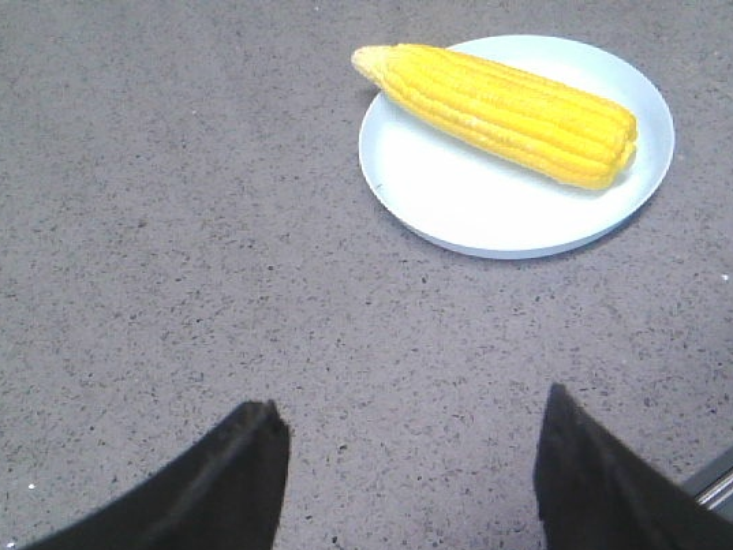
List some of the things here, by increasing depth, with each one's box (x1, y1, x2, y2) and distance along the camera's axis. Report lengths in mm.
yellow corn cob: [352, 44, 637, 190]; 361 mm
white plate: [359, 35, 674, 259]; 391 mm

